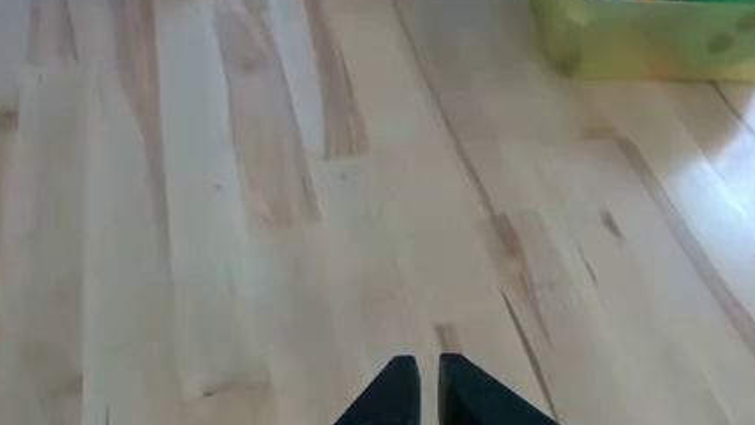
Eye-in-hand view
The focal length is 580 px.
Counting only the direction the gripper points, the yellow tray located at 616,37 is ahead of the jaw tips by 0.328 meters.
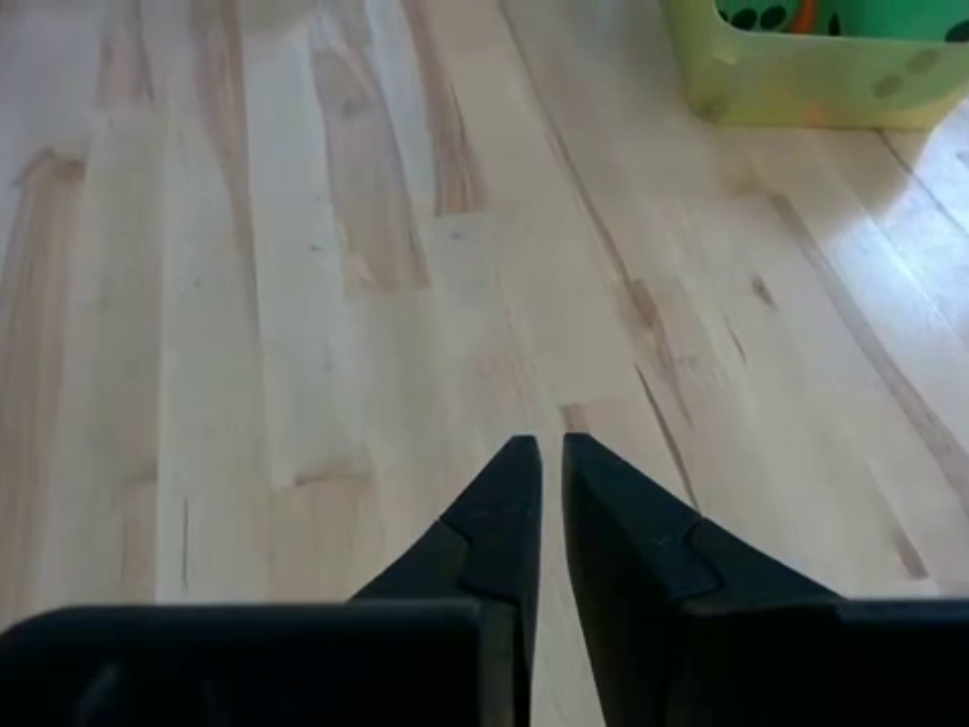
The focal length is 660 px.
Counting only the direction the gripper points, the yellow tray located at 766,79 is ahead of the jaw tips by 0.327 meters.
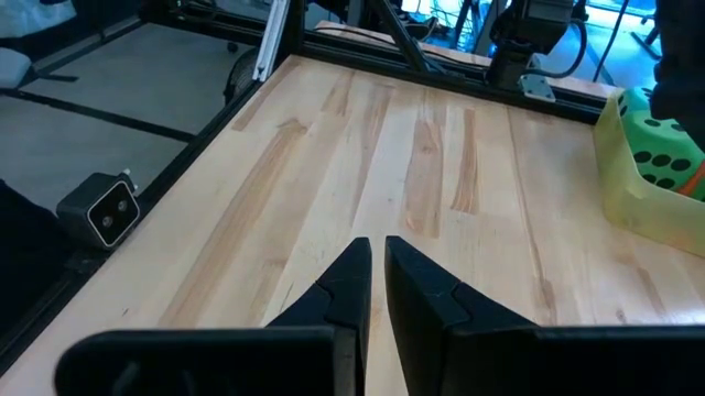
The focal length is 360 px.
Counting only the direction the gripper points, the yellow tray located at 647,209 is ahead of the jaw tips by 0.259 meters.
